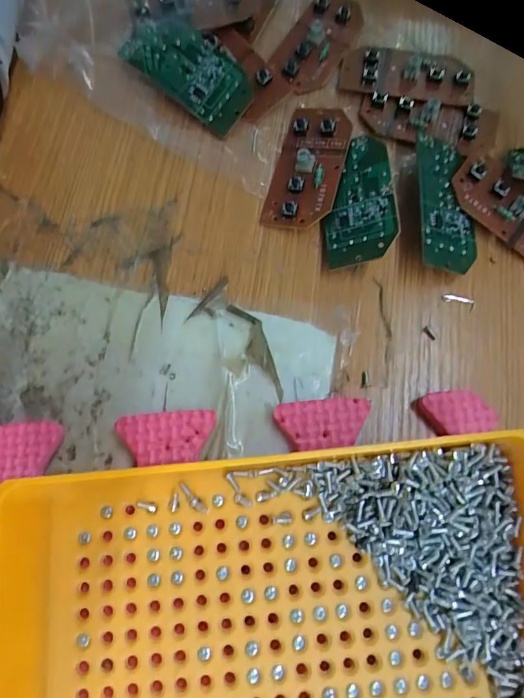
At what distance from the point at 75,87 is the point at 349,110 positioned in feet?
0.412

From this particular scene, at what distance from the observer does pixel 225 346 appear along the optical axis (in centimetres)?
17.3

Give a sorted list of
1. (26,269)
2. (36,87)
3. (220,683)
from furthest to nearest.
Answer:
1. (36,87)
2. (26,269)
3. (220,683)

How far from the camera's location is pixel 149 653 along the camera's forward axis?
0.130m

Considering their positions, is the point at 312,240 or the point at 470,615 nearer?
the point at 470,615

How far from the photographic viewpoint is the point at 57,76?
201 mm

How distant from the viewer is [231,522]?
0.140m

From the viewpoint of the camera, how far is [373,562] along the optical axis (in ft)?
0.450

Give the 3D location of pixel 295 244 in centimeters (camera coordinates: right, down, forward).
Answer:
(1.4, -4.4, 18.7)

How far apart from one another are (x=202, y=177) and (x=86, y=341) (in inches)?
3.40

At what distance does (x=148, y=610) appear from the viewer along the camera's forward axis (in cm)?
13.3

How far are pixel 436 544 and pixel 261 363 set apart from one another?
0.273 ft

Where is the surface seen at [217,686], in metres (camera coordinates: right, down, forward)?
(-0.013, 0.098, 0.128)

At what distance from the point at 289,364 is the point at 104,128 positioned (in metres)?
0.137

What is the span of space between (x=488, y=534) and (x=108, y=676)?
0.117 meters

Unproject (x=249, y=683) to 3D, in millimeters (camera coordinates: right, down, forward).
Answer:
(-4, 97, 128)

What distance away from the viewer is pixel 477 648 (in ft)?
0.426

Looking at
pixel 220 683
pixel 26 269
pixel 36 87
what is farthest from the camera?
pixel 36 87

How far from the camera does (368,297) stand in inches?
7.12

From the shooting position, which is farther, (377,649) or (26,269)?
(26,269)

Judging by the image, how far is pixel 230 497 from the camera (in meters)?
0.142

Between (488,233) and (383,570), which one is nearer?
(383,570)

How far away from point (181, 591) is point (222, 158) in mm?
170
